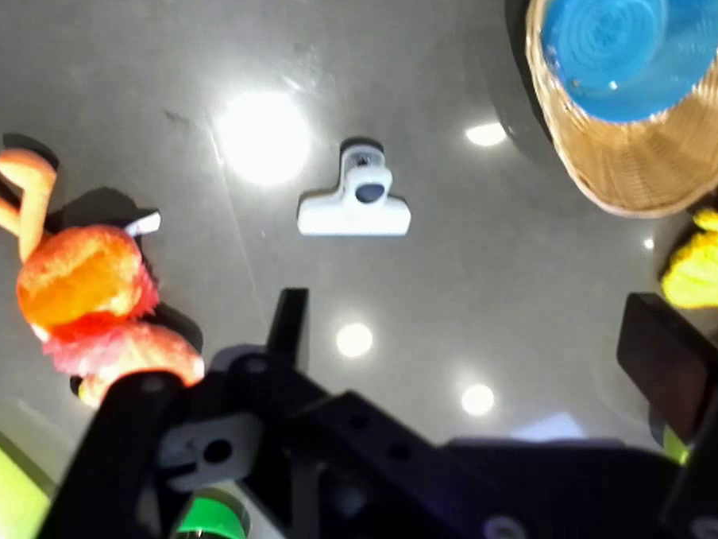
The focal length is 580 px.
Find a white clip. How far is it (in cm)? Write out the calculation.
Location: (354, 210)
Edges: (354, 137), (354, 235)
Apparent size = 235 - 137 = 98 px
Real size ≈ 7.5 cm
Depth = focal length × real size / apparent size = 580 × 7.5 / 98 = 44.4 cm
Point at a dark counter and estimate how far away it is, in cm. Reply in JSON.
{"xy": [457, 269], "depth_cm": 50.7}
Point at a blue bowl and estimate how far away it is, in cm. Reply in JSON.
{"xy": [615, 37], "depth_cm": 43.0}
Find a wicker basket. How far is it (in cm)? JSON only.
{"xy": [654, 172], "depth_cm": 46.0}
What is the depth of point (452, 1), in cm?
41.0
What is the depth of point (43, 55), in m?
0.37
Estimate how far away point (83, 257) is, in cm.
38.1
